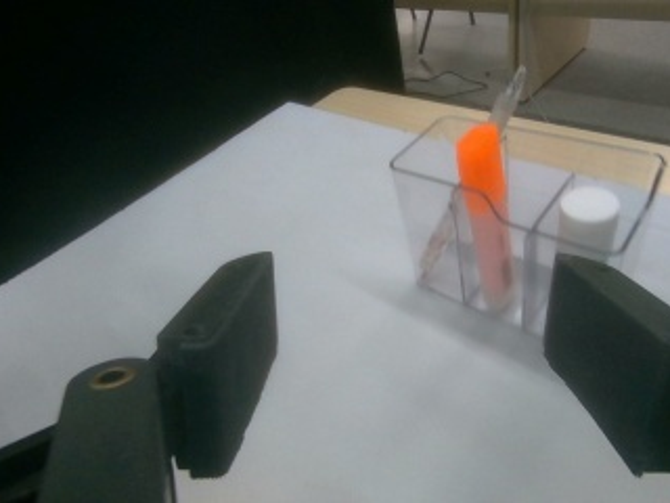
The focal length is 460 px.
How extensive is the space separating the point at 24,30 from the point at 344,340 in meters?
0.72

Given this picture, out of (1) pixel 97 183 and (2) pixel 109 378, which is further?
(1) pixel 97 183

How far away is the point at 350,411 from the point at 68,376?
21.9 cm

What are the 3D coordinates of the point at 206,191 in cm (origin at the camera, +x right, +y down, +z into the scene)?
(-13.4, -6.3, 49.0)

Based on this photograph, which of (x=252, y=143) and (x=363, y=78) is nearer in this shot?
(x=252, y=143)

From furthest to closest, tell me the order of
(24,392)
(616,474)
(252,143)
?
(252,143) > (24,392) > (616,474)

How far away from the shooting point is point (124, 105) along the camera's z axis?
846 millimetres

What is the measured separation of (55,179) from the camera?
0.79 meters

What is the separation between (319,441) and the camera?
25.8 cm

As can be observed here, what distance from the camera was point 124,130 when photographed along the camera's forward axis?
857 mm

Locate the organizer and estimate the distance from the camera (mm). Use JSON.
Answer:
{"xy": [522, 210], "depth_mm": 278}

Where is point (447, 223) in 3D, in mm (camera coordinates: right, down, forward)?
(64, -16, 255)

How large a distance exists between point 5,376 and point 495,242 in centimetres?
37.2

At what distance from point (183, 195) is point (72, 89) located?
1.423 feet

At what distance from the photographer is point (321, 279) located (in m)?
0.35

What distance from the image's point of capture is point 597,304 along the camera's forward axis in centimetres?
7.6

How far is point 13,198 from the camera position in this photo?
2.472 feet

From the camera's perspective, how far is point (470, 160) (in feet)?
0.72
